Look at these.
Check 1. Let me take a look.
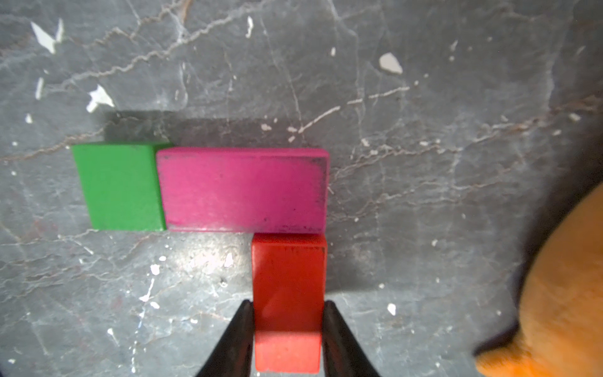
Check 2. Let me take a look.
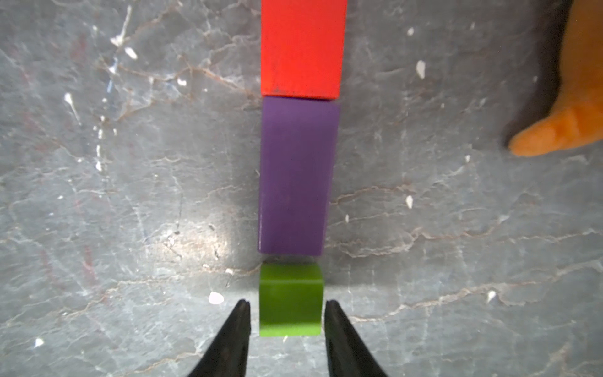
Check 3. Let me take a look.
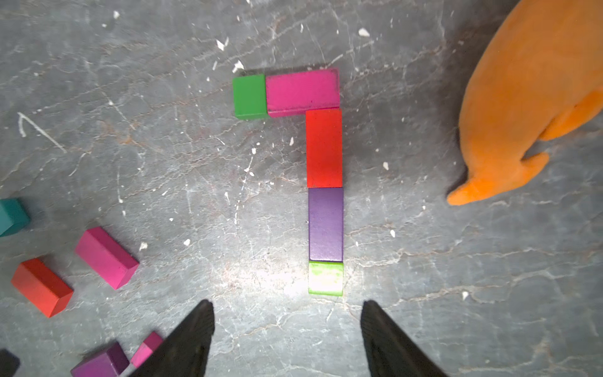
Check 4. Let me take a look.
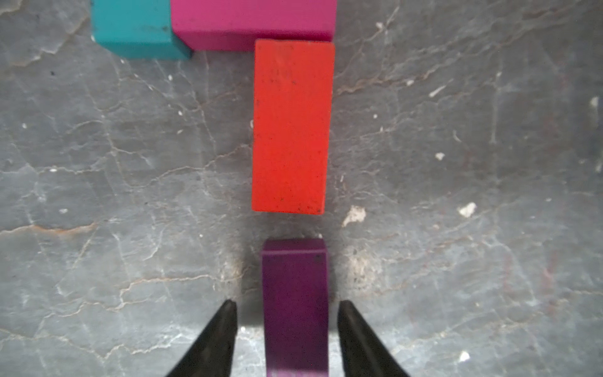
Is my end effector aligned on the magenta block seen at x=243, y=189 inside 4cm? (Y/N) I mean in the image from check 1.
N.

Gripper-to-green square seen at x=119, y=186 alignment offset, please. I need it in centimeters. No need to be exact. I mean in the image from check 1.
left 6, then up 5

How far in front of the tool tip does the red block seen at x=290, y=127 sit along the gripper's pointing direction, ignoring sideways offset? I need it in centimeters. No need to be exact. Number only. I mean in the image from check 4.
2

